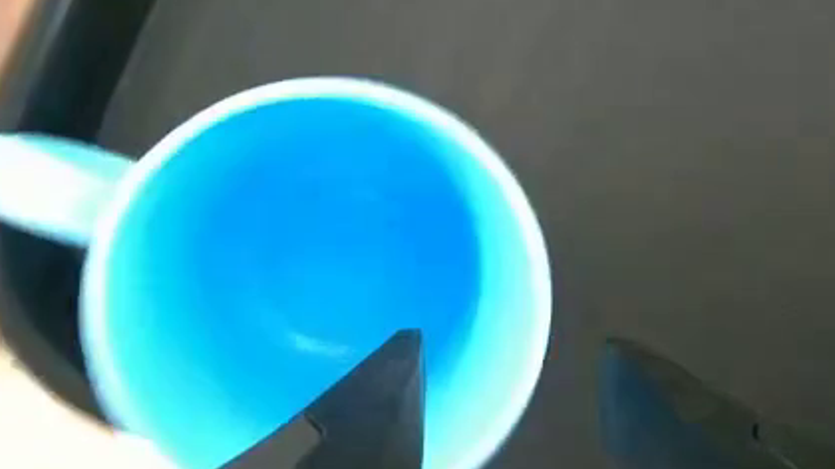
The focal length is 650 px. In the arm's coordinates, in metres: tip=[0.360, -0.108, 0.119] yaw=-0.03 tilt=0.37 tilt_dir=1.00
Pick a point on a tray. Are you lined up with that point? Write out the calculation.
Tray: pixel (754, 68)
Spot straight below the gripper: (415, 294)
Offset right in the image ≈ 0.124 m
Offset up in the image ≈ 0.081 m
Image right, in the arm's axes = (cos(yaw), sin(yaw)) = (cos(-0.03), sin(-0.03)) = (1.000, -0.030)
Image up, in the arm's axes = (-sin(yaw), cos(yaw)) = (0.030, 1.000)
Move = offset right * image right + offset up * image up = 0.124 * (1.000, -0.030) + 0.081 * (0.030, 1.000) = (0.126, 0.077) m
Target = tip + move = (0.360, -0.108) + (0.126, 0.077) = (0.486, -0.031) m
Distance to move = sqrt(0.126^2 + 0.077^2) = 0.148 m
Lined up (within 0.02 m)? 0.148 >= 0.02, so no
